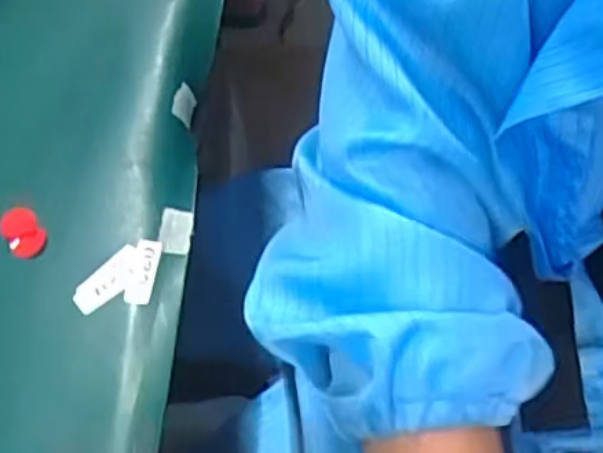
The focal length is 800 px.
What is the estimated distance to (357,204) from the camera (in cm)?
31.6

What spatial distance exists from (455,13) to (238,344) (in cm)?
31.2

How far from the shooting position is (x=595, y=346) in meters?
0.393

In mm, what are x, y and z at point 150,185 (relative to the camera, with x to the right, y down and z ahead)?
(-68, -19, 357)

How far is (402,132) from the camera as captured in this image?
0.299 m

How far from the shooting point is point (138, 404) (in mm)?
296

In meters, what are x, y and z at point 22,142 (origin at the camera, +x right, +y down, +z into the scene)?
(-0.133, -0.040, 0.370)

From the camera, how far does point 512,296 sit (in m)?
0.331

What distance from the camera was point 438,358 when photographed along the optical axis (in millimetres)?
296

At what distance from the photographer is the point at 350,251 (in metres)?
0.313

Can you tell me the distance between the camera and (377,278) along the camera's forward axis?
309 millimetres

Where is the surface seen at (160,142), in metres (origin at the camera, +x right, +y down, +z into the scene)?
(-0.067, -0.040, 0.374)

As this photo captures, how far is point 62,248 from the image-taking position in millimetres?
339

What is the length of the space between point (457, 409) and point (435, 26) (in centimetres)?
13.9

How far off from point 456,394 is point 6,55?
0.285 metres
